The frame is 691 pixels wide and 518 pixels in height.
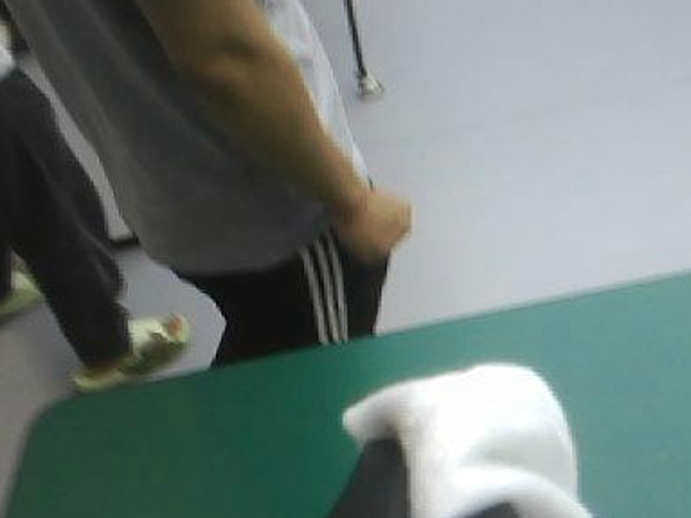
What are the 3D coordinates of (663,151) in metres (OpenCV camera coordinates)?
(0.896, -0.303, 2.456)

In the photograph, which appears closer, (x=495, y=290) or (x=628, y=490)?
(x=628, y=490)

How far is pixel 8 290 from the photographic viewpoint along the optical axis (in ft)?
7.806

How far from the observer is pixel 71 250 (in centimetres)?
195.1

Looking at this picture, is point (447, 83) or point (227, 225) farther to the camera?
point (447, 83)

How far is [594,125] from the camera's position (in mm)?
2638

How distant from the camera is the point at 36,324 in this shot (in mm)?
2392

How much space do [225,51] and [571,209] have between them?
1.727m

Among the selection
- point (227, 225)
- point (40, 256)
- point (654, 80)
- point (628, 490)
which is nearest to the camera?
point (628, 490)

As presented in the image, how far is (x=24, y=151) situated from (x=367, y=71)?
5.287 feet

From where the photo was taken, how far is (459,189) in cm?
251.2

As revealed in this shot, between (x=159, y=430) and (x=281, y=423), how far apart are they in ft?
0.358

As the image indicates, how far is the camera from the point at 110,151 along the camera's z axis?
0.939 metres

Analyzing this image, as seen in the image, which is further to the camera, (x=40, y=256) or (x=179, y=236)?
(x=40, y=256)

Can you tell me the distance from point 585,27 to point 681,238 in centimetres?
124.4

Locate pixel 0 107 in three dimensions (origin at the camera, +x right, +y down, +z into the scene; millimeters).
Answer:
(-639, -284, 1737)

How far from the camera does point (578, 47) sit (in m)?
3.024

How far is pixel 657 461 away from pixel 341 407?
0.265 m

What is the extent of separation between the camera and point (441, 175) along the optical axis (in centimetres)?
258.6

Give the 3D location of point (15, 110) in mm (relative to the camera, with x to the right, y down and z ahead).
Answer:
(-624, -283, 1768)

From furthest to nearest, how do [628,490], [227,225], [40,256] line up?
[40,256]
[227,225]
[628,490]

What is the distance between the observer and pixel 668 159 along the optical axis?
2428 millimetres

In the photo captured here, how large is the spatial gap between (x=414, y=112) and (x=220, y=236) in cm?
200.1
